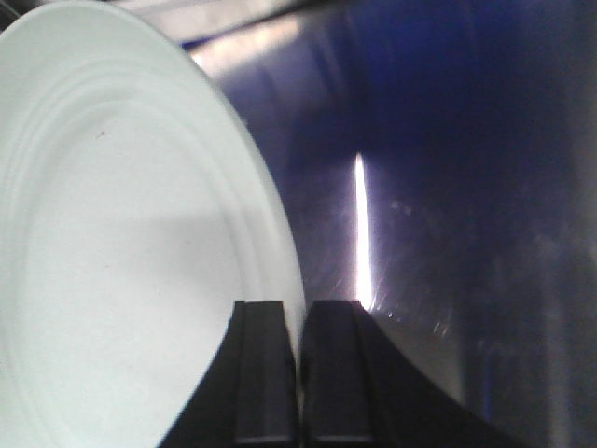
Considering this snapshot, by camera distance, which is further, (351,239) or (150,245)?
(351,239)

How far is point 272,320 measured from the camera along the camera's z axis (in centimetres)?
9.9

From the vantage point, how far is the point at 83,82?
16.5 cm

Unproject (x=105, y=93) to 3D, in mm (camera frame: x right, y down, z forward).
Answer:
(-66, -40, 160)

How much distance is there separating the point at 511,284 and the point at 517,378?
0.052 meters

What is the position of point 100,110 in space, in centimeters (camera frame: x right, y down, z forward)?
(-7.0, -3.5, 16.5)

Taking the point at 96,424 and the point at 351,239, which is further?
the point at 351,239

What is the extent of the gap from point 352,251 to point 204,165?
0.190 meters

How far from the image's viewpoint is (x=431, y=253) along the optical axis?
297 mm

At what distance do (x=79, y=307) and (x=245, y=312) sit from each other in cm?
11.1

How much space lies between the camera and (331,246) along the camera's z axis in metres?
0.322

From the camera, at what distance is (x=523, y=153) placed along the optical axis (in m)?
0.302

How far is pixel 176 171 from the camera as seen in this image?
0.505 ft

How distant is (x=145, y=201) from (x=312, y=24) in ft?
1.074

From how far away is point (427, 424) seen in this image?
66 mm

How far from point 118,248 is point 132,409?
58 mm

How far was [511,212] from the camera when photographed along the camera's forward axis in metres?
0.289

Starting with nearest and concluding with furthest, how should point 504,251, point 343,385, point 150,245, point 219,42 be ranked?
point 343,385
point 150,245
point 504,251
point 219,42

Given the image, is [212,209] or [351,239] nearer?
[212,209]

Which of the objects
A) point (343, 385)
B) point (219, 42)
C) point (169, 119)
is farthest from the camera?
point (219, 42)

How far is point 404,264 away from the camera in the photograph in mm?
301

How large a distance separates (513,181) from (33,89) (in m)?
0.268

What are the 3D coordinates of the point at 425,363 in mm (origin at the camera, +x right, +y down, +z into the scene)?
(76, 92, 276)
